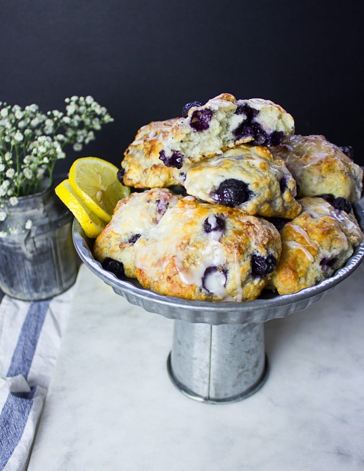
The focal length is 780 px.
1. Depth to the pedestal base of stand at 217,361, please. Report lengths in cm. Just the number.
51.1
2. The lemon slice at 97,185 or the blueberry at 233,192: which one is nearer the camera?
blueberry
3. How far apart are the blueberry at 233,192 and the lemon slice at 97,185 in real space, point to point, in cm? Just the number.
12.0
